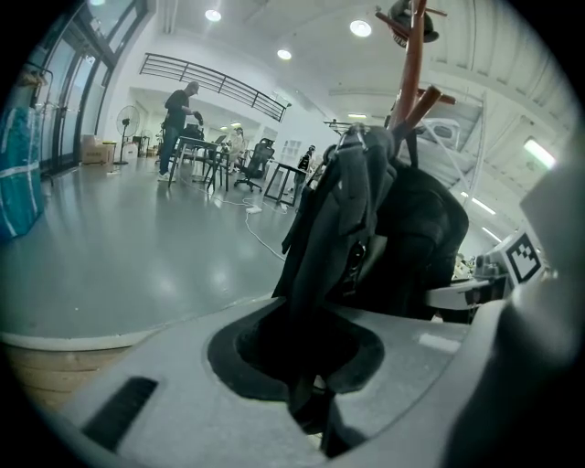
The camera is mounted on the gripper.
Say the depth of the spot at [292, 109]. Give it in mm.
4841 millimeters
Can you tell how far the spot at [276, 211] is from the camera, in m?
2.121 meters
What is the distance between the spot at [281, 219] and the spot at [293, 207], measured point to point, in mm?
895 millimeters
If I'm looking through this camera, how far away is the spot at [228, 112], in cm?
387.1 centimeters
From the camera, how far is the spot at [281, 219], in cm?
186.7 centimeters
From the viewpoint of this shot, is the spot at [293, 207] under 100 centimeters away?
No
